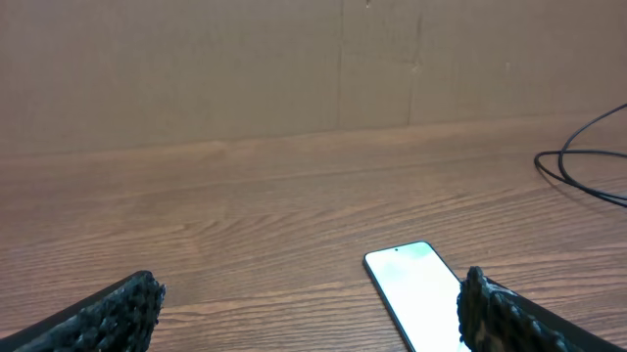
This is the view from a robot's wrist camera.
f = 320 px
### Operator check: the phone left or right of TCP?
right

### would 7 cm of forward travel leave the gripper short of the phone
Yes or no?
yes

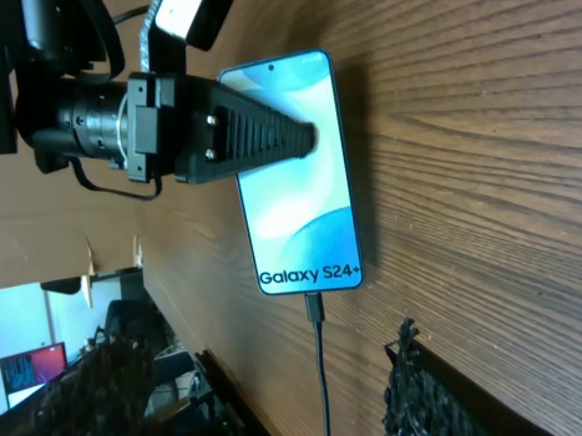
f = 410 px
### Operator check: the phone at column 294, row 193 left or right of TCP?
right

### would 30 cm of forward travel leave the gripper short of the phone at column 294, row 193
Yes or no?
no

